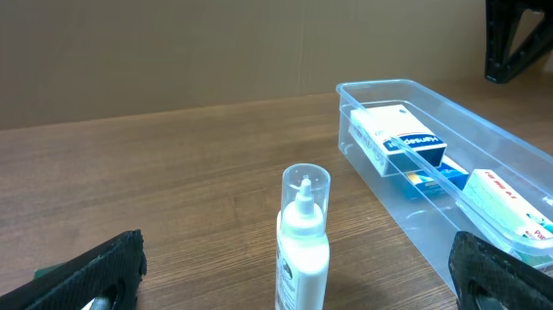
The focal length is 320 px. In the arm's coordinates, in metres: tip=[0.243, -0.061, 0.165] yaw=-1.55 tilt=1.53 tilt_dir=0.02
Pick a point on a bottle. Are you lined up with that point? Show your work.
Bottle: at (301, 217)
Going straight down, the gripper lands: below the picture
Error right in the picture ≈ 0.004 m
Error up in the picture ≈ 0.073 m
Picture right, in the arm's axes = (cos(yaw), sin(yaw)) = (cos(-1.55), sin(-1.55)) = (0.021, -1.000)
Picture up, in the arm's axes = (-sin(yaw), cos(yaw)) = (1.000, 0.021)
Move = error right * picture right + error up * picture up = 0.004 * (0.021, -1.000) + 0.073 * (1.000, 0.021) = (0.073, -0.002) m
Target = tip + move = (0.243, -0.061) + (0.073, -0.002) = (0.316, -0.063) m
Distance to move = sqrt(0.073^2 + (-0.002)^2) = 0.073 m
Lined up (within 0.02 m)? 0.073 >= 0.02, so no
